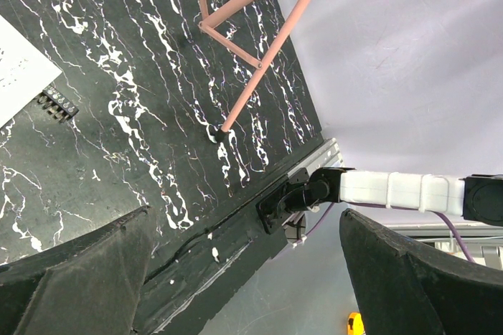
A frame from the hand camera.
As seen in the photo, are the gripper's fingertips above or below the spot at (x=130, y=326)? The gripper's fingertips appear above the spot at (x=130, y=326) in the photo.
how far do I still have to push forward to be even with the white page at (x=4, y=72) Approx. 20.0 cm.
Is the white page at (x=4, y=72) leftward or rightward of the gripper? Should be left.
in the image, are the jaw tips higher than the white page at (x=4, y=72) No.
